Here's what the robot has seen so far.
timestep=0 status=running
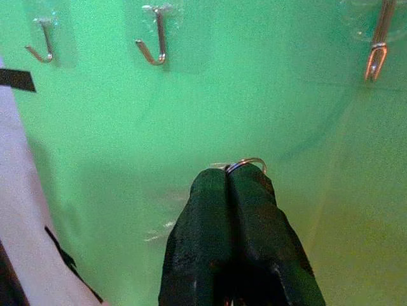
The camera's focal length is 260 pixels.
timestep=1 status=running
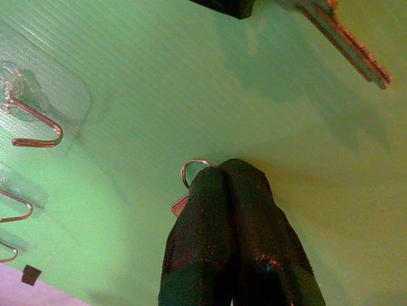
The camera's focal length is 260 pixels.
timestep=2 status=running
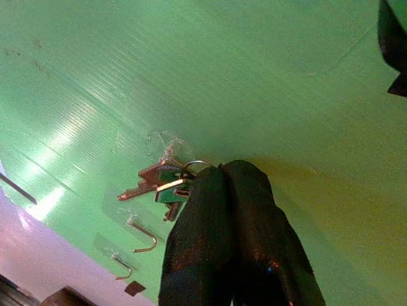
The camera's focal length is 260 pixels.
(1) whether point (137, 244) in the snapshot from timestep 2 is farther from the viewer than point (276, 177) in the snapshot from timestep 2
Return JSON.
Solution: {"result": true}
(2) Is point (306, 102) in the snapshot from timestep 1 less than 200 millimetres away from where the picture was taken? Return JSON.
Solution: {"result": true}
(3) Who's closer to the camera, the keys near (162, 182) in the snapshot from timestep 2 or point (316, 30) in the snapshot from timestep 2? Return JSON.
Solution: {"result": "point (316, 30) in the snapshot from timestep 2"}
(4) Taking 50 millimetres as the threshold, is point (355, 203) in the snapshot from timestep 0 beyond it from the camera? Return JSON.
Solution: {"result": true}
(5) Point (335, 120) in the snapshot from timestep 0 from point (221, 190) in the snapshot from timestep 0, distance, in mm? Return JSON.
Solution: {"result_mm": 54}
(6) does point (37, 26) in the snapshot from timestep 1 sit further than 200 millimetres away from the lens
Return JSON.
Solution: {"result": false}
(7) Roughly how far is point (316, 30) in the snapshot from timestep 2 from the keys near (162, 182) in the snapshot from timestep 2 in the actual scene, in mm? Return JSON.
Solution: {"result_mm": 88}
